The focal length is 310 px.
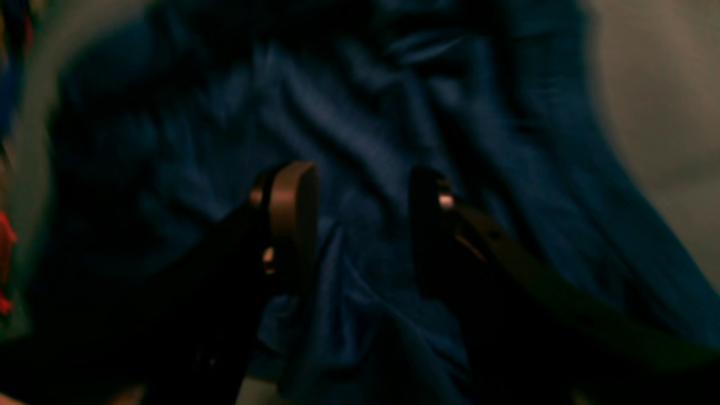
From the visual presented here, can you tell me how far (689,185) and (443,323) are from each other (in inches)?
4.86

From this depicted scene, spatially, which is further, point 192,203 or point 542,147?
point 192,203

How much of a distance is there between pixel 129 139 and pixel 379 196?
24.0 centimetres

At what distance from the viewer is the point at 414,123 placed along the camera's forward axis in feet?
0.576

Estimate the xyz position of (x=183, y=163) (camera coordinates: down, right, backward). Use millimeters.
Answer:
(-31, -140, -243)

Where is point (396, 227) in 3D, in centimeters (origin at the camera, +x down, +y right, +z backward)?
(1.4, 2.0, -17.4)

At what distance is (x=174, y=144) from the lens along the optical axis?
0.249 meters

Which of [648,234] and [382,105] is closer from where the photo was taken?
[648,234]

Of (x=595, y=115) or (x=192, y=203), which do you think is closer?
(x=595, y=115)

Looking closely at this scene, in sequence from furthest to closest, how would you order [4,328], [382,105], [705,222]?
[4,328] > [382,105] > [705,222]

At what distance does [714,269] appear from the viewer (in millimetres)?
122

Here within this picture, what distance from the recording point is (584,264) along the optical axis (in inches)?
5.44

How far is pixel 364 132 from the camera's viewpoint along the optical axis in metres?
0.187

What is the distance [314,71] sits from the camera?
0.677 ft

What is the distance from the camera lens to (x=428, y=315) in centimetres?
16.1

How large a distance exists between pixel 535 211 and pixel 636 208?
1.57 inches

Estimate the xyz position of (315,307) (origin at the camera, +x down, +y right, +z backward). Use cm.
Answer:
(6.2, -2.7, -18.2)

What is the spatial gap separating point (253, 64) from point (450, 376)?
23.7 cm

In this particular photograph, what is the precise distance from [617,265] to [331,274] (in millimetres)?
139

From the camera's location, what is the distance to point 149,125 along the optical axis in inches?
10.38

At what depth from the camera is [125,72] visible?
0.928ft

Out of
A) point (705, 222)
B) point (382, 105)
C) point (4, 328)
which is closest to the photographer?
point (705, 222)

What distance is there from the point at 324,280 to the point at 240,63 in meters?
0.174
